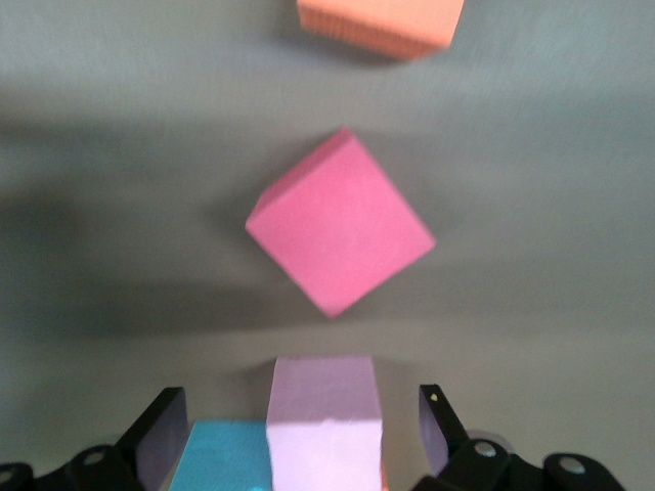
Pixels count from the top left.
To crop away whatever lies beyond the light blue block @ x=226, y=457, on the side opposite the orange block @ x=405, y=30, which edge of the image would you trim, right or left?
Answer: left
If I tell someone to run a cable straight from the camera to one object, which needs more cable, the light blue block @ x=226, y=457 or the pink block @ x=335, y=222?
Answer: the light blue block
Counting items across the picture from one side, which side, left or right, should you count from for the light blue block @ x=226, y=457 to be counted before the orange block @ x=405, y=30?
Answer: left
